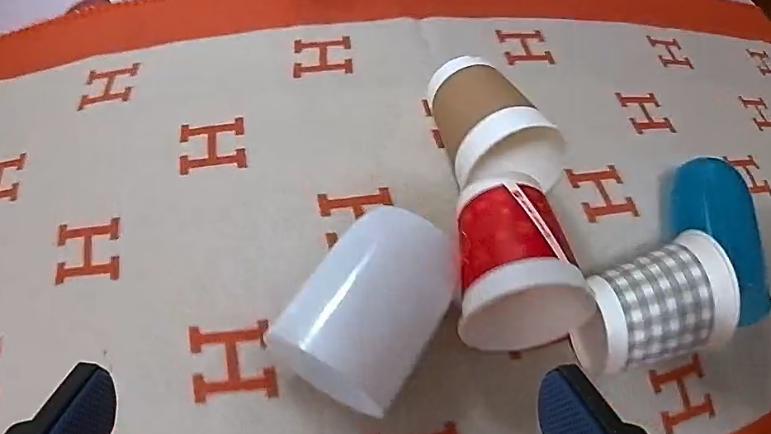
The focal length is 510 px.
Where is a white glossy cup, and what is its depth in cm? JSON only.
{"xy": [357, 327], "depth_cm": 21.4}
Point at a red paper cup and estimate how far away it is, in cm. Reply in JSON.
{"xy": [522, 286], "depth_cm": 20.9}
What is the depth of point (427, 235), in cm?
24.0
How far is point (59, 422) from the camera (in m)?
0.08
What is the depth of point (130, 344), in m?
0.27
